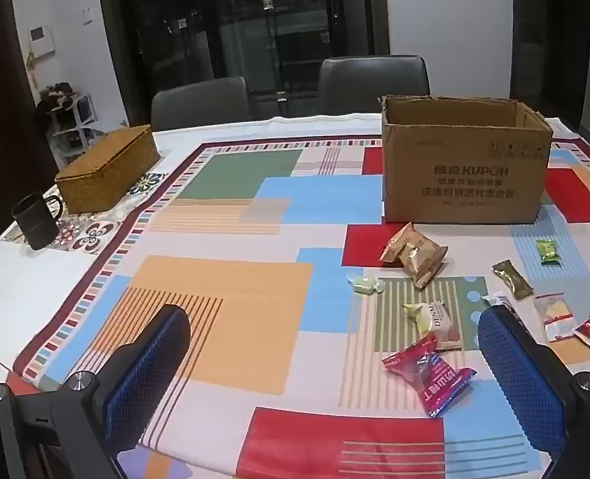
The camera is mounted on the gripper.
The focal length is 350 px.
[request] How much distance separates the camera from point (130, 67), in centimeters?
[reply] 178.4 cm.
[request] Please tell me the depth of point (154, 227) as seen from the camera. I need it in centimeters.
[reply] 59.2 cm.
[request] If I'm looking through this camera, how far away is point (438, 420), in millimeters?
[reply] 263 mm.
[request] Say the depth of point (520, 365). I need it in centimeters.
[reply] 7.5 cm.
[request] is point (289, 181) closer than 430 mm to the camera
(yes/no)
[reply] No.
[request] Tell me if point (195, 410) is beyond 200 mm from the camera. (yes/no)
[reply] Yes.
